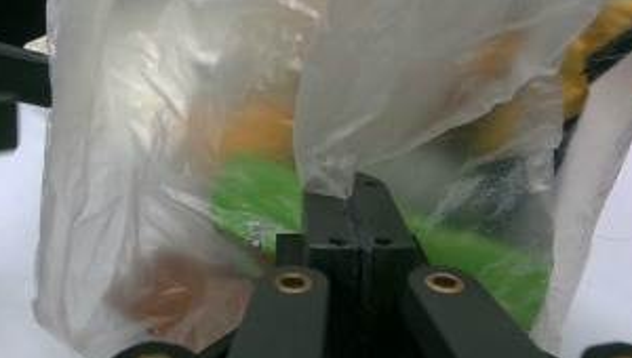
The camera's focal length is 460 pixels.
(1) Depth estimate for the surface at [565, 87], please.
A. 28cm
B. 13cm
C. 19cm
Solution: B
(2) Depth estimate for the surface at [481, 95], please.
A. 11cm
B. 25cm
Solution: A
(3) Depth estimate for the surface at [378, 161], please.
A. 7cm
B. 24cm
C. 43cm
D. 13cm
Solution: D
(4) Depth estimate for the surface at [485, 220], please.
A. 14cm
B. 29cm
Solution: A
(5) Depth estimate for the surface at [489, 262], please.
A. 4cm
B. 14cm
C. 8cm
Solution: B
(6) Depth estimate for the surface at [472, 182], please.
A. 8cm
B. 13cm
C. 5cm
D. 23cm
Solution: B
